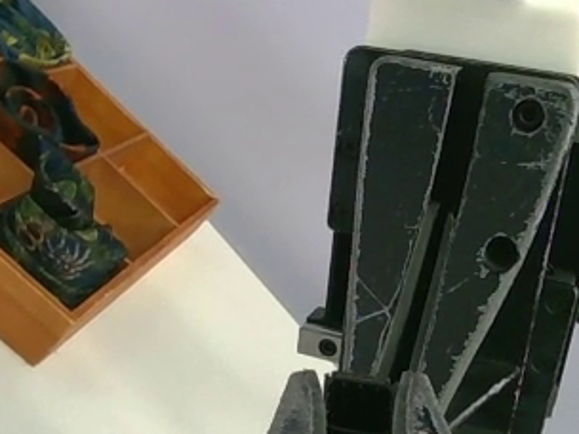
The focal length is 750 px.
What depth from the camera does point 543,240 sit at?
180mm

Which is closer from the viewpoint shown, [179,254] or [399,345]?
[399,345]

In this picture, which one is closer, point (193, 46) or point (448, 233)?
point (448, 233)

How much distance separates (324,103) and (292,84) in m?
0.040

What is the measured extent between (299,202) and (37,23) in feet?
0.975

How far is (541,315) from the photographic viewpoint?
19.1 centimetres

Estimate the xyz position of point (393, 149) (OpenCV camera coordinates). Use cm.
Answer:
(2.4, -1.5, 17.0)

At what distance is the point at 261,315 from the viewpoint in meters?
0.711

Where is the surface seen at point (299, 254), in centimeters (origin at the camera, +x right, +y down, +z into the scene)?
(1.3, 4.1, 81.0)

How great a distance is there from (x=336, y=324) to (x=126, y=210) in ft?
1.368

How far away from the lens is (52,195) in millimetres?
491

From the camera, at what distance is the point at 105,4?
85.1 centimetres

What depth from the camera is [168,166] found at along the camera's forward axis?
0.692 m

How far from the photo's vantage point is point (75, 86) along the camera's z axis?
26.79 inches

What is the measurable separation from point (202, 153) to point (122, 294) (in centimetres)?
27.5

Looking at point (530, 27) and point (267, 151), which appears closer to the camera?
point (530, 27)

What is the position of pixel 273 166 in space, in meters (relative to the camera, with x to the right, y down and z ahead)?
(-0.015, -0.052, 0.806)

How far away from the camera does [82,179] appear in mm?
521

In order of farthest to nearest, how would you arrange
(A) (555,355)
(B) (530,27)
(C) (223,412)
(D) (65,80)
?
(D) (65,80) → (C) (223,412) → (A) (555,355) → (B) (530,27)

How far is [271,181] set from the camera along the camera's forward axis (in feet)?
2.658

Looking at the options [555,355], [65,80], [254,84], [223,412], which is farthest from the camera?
[254,84]

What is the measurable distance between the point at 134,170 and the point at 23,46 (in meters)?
0.130

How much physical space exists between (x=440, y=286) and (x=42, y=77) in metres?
0.493
